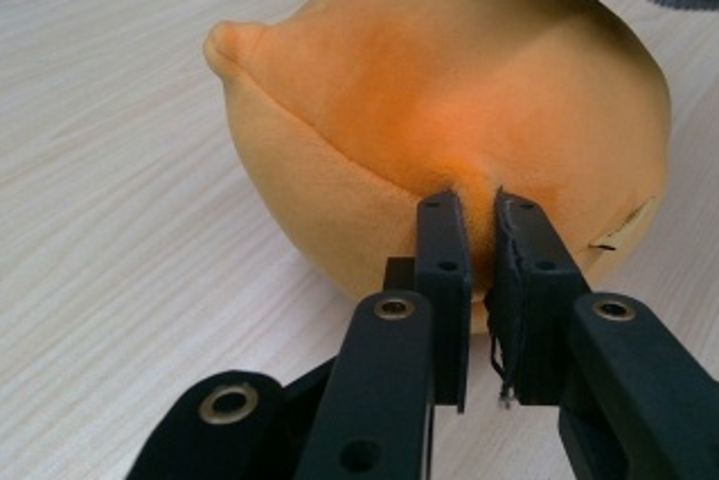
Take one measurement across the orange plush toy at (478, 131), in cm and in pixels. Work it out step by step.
Real size ≈ 12.8 cm
Opposite edges: (269, 206), (658, 67)
Size in pixels = √((658 − 269)² + (206 − 67)²) = 413 px
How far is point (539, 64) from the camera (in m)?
0.132
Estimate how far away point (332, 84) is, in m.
0.121
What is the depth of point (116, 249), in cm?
19.9
